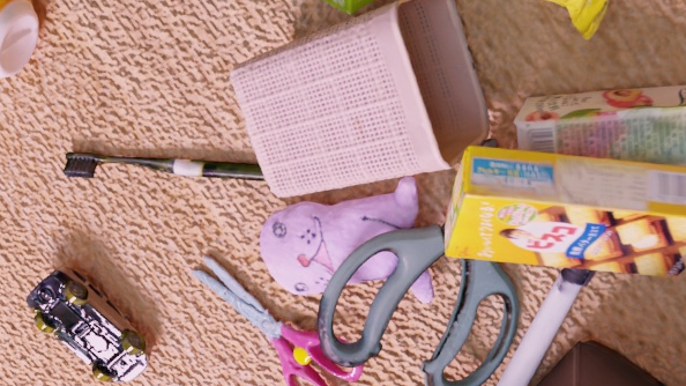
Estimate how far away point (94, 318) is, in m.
0.703
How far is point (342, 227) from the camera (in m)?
0.636
